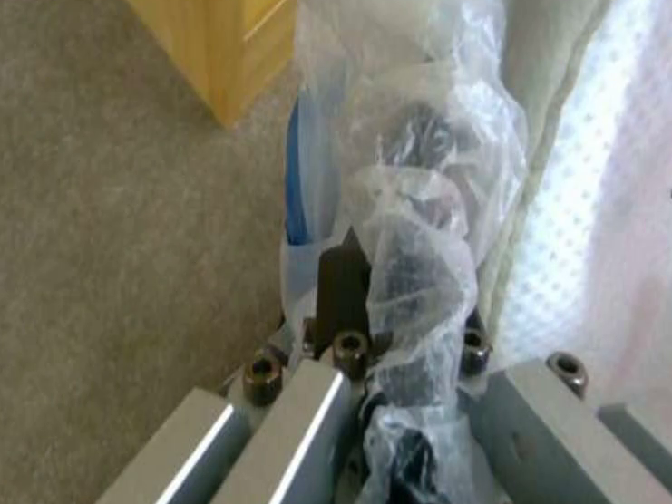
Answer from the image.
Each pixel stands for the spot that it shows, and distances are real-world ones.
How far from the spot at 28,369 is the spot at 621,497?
Somewhere around 14.6 in.
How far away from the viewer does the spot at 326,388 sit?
Estimated at 3.4 in.
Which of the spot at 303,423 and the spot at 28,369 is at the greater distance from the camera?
It's the spot at 28,369.
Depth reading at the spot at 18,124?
Maybe 13.5 in.
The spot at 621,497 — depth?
Maybe 2.6 in.
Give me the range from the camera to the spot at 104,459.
About 12.8 in from the camera.
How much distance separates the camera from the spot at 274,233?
That's 14.8 in.
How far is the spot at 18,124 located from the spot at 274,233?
Around 8.2 in.
